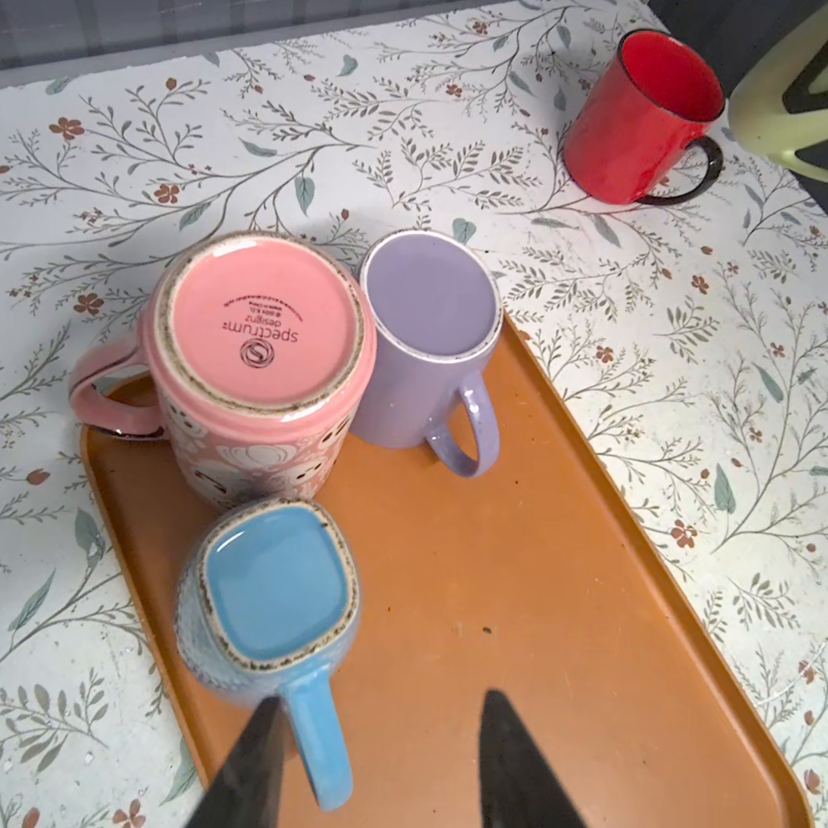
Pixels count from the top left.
If a hand at the photo's centre reaches for the pink ghost-print mug @ (x=255, y=327), does it go right or left? left
To slide the pink ghost-print mug @ (x=255, y=327) toward the centre of the photo, which side of it should you push on, left or right? left
